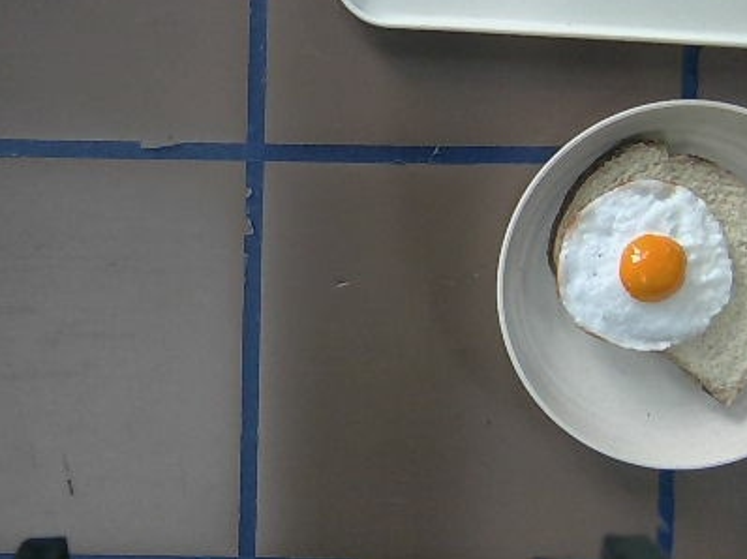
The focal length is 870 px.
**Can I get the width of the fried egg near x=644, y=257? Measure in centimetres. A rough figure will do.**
9 cm

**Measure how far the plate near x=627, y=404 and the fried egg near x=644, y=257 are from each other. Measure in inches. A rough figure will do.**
4 in

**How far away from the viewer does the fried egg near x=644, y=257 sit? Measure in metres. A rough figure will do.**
0.45 m

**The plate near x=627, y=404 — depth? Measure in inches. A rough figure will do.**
19 in

